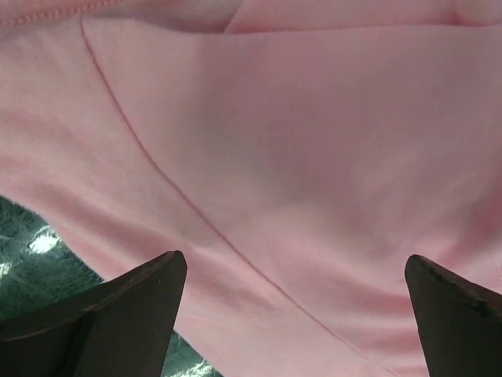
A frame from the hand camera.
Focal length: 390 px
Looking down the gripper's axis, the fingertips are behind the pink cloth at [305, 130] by 3.2 cm.
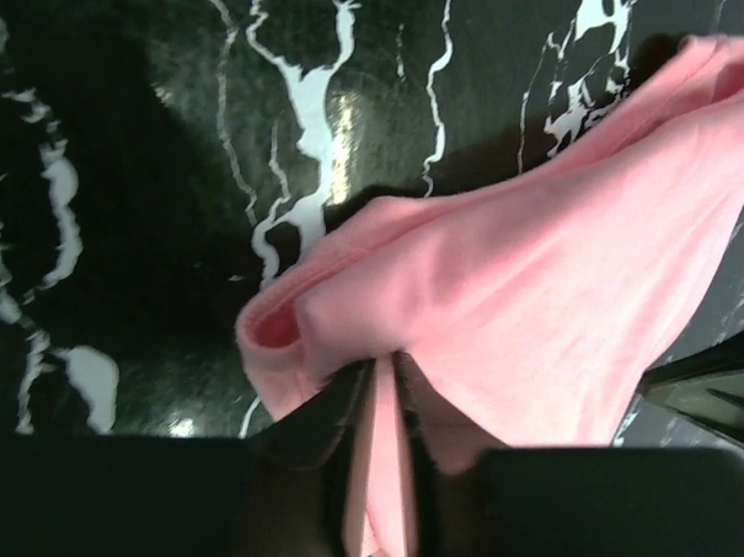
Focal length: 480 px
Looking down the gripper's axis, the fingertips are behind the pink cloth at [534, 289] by 3.9 cm.
